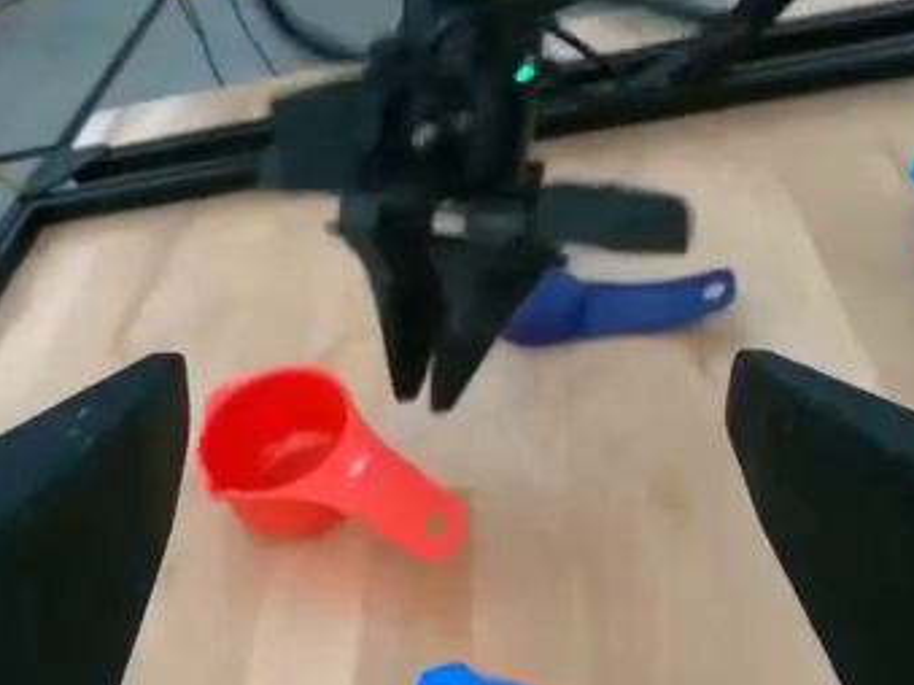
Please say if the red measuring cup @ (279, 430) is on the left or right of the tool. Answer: Left, as far as I can tell.
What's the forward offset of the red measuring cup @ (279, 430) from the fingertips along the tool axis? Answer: Roughly 27.9 centimeters ahead of the tips.
